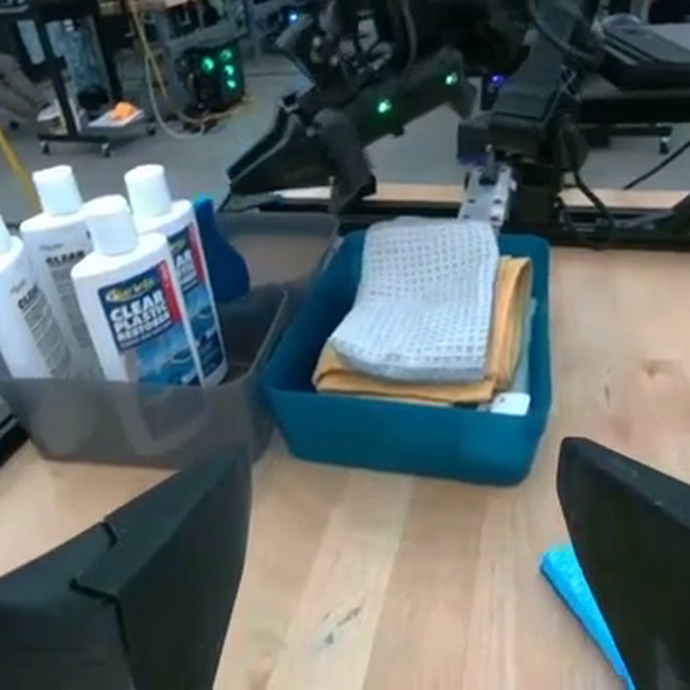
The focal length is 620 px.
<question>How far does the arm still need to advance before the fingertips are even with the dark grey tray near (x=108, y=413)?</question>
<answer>277mm.</answer>
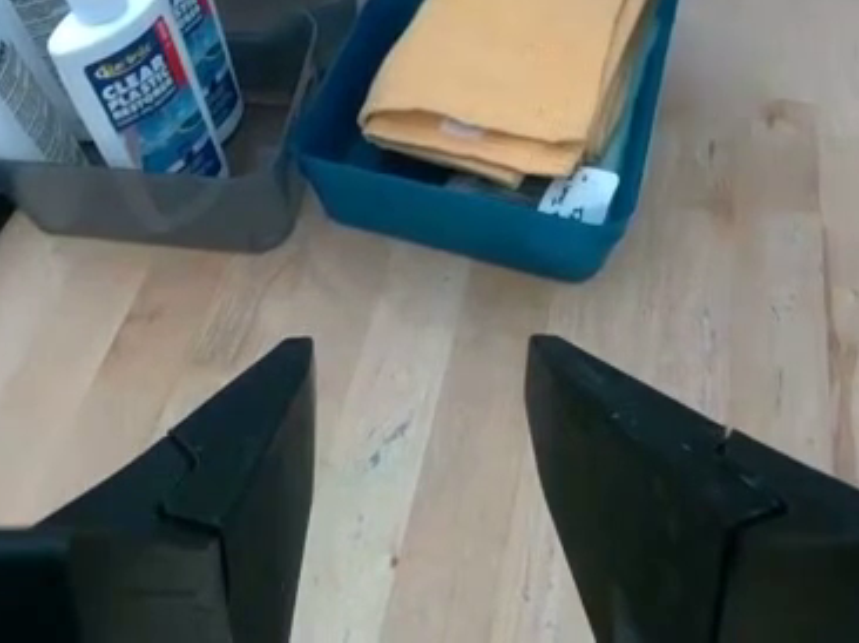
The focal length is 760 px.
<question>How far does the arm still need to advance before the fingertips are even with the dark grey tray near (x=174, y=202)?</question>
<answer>307mm.</answer>
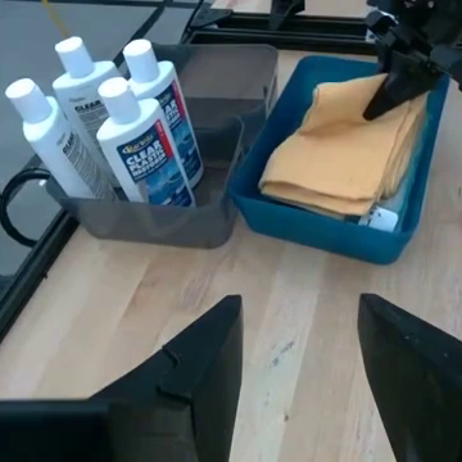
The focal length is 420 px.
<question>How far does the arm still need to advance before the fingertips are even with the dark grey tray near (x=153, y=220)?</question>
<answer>310mm.</answer>
